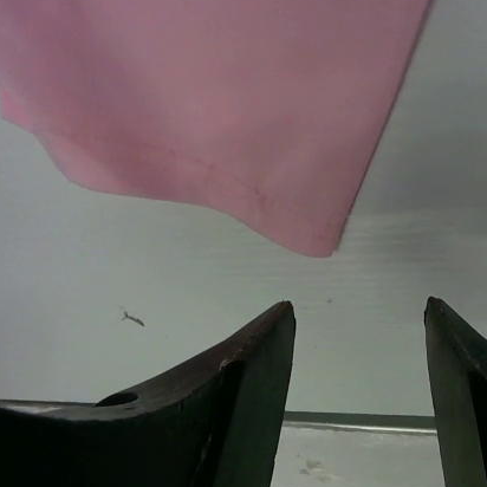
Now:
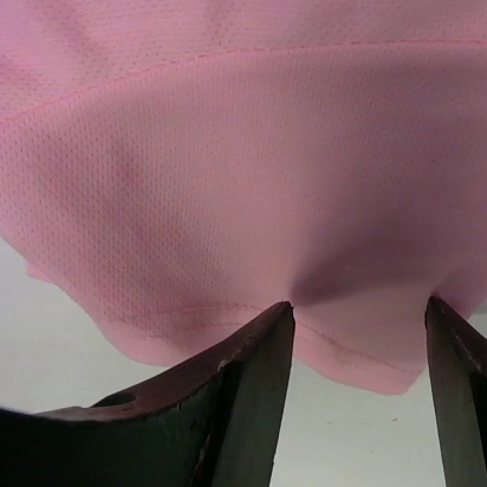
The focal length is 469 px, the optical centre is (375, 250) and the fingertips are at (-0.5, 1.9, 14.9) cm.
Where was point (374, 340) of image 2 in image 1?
[291, 191]
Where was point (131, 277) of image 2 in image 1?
[74, 101]
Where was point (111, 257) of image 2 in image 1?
[57, 78]
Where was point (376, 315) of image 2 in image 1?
[295, 167]
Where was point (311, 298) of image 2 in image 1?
[234, 145]
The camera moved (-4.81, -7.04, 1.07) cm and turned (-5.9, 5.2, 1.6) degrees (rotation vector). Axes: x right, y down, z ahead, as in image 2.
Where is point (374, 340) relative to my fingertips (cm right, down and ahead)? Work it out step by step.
Match in image 1: (291, 191)
Lens distortion: small
With the camera's turn undone = (291, 191) rotated by (5.9, -5.2, -1.6) degrees = (242, 142)
Disparity in y = 142 - 340 = -198 px
Pixels from centre = 142 - 250 = -108 px
Depth = (focal length · move down - pixels from centre · move ahead) / disparity = (469 · (-7.04) - (-108) · 1.07) / (-198) = (-3301.76 - (-115.56)) / (-198) = -3186.2 / (-198) = 16.1 cm
Right of the camera = (x - centre x) · depth / focal length = (374 - 375) · 16.1 / 469 = 0.0 cm
Down from the camera = (y - centre y) · depth / focal length = (340 - 250) · 16.1 / 469 = 3.1 cm
Offset = (right, down, depth) - fingertips = (0.0, 3.1, 16.1) - (-0.5, 1.9, 14.9) = (0.5, 1.2, 1.2) cm
Is that point where the fingertips would close? maybe
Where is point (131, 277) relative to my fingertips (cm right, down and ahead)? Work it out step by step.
Match in image 1: (74, 101)
Lens distortion: small
With the camera's turn undone = (74, 101) rotated by (5.9, -5.2, -1.6) degrees = (-9, 44)
Disparity in y = 44 - 277 = -233 px
Pixels from centre = 44 - 250 = -206 px
Depth = (focal length · move down - pixels from centre · move ahead) / disparity = (469 · (-7.04) - (-206) · 1.07) / (-233) = (-3301.76 - (-220.42)) / (-233) = -3081.34 / (-233) = 13.2 cm
Right of the camera = (x - centre x) · depth / focal length = (131 - 375) · 13.2 / 469 = -6.9 cm
Down from the camera = (y - centre y) · depth / focal length = (277 - 250) · 13.2 / 469 = 0.8 cm
Offset = (right, down, depth) - fingertips = (-6.9, 0.8, 13.2) - (-0.5, 1.9, 14.9) = (-6.4, -1.1, -1.7) cm
Is that point where the fingertips would close? no
